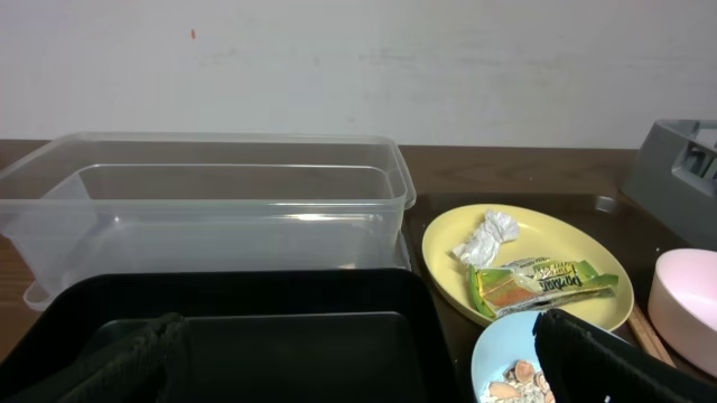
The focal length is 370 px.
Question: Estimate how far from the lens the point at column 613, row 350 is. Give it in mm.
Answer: About 69 mm

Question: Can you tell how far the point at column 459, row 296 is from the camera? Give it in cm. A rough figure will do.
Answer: About 32 cm

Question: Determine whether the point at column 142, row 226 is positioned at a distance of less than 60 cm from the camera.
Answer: Yes

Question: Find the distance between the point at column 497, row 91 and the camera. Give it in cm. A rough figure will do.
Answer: About 57 cm

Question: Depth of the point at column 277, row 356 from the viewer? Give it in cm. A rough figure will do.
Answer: About 27 cm

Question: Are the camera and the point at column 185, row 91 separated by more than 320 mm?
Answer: Yes

